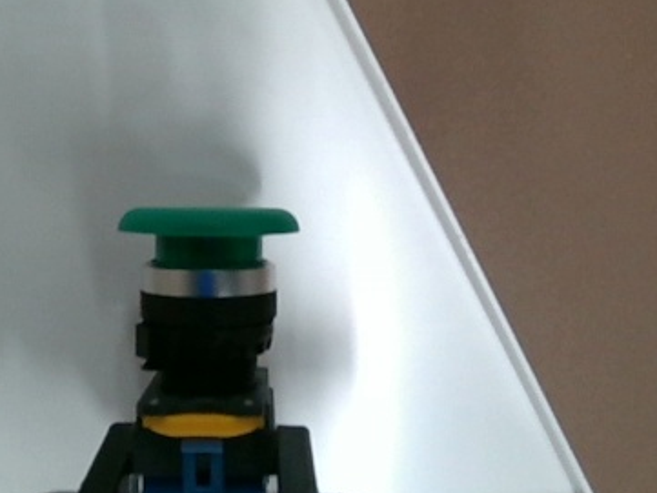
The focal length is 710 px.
[request] The button located at (204,322) is less than 6 centimeters from camera, true?
[reply] No
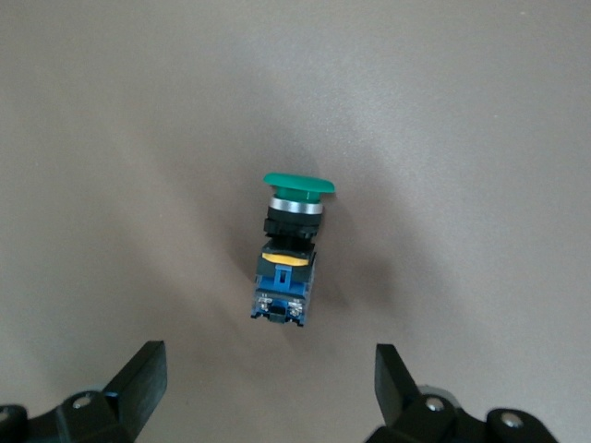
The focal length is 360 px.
[request] The button located at (288,250) is less than 42 centimeters from camera, true?
[reply] Yes
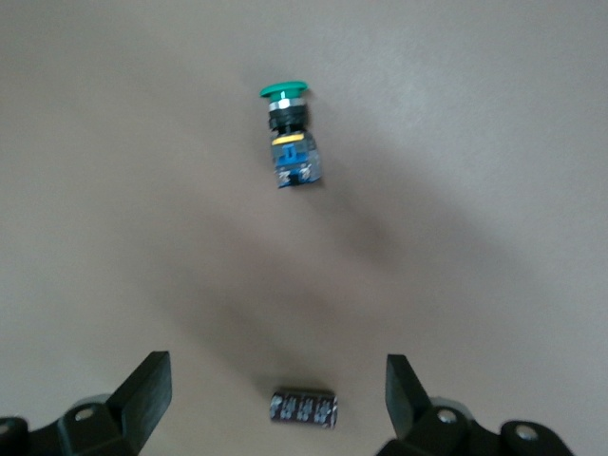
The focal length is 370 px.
[request] Point (14,130) is less than 20 centimeters from camera, true?
[reply] No
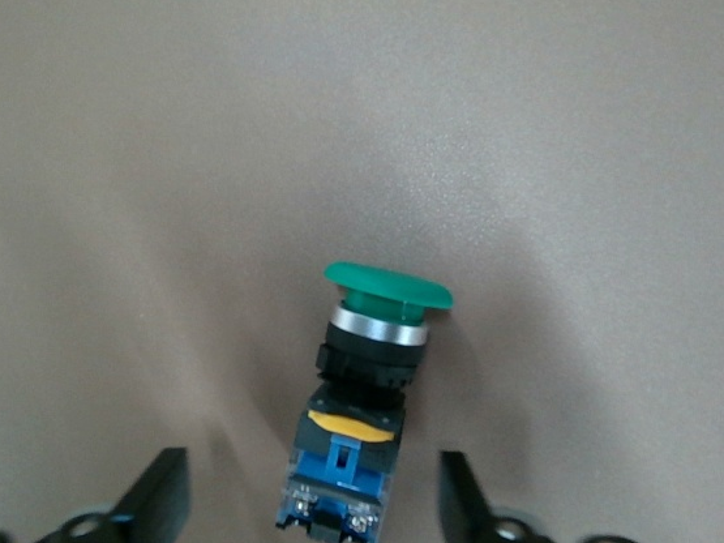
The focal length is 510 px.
[request] The button located at (368,388) is less than 20 centimeters from camera, true?
[reply] Yes
